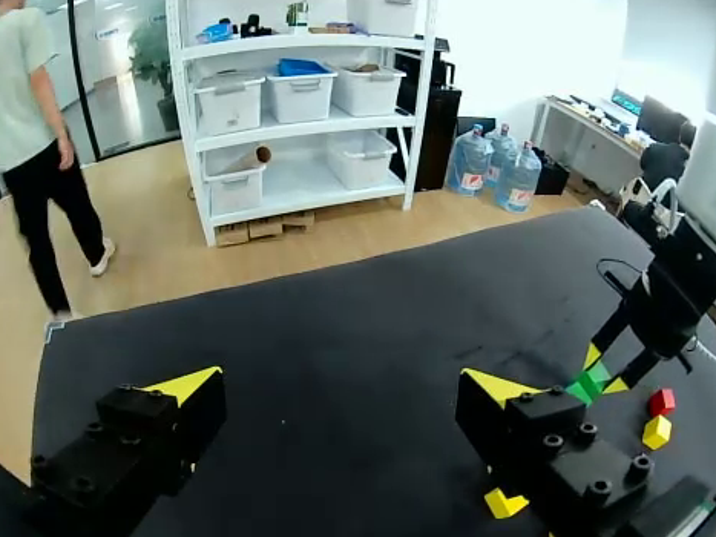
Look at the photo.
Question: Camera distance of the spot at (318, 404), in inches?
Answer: About 11.8 in.

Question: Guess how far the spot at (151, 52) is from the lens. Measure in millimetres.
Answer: About 1868 mm.

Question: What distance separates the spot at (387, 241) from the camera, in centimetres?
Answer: About 166.3 cm.

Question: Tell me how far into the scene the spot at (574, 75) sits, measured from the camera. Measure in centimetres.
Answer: About 204.5 cm.

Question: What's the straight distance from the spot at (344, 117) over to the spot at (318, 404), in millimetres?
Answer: About 1393 mm.

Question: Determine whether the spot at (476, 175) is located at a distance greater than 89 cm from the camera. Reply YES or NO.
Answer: YES.

